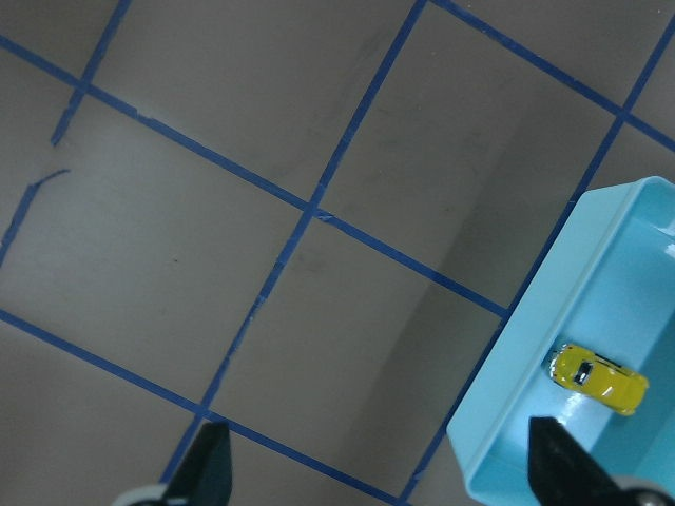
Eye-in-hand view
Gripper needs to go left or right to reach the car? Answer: right
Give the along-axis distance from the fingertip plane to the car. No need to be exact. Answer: roughly 13 in
